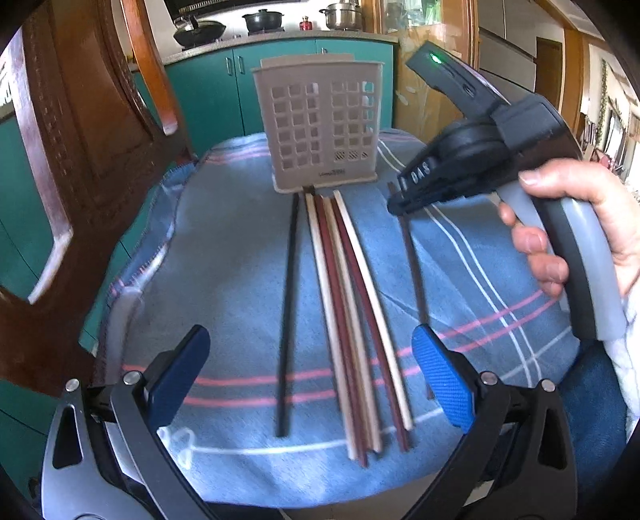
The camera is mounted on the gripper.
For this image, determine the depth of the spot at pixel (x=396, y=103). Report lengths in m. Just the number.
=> 1.137
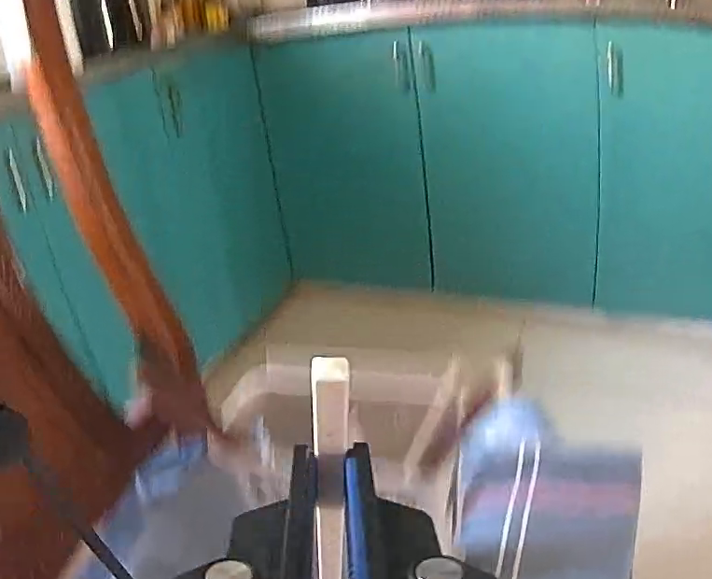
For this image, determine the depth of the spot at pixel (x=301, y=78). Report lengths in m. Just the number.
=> 1.328
